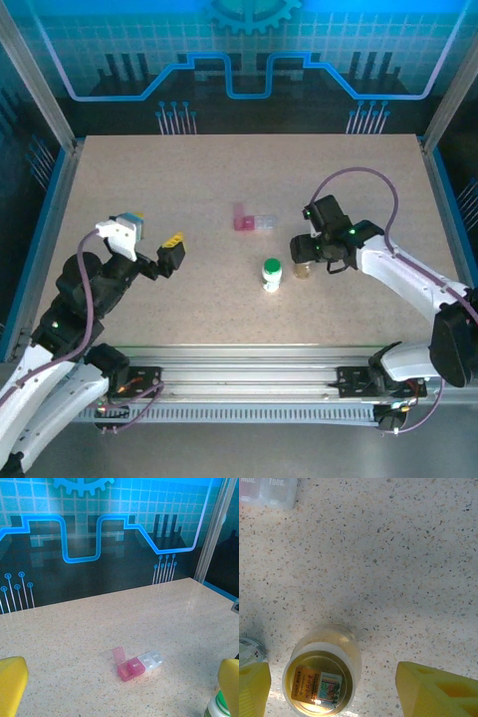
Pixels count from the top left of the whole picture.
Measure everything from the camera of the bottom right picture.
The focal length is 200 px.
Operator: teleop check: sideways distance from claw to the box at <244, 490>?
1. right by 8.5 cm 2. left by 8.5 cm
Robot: 2
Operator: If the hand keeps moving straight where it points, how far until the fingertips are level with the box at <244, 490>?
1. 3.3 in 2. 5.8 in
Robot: 2
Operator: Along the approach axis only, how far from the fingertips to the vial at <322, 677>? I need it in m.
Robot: 0.005 m
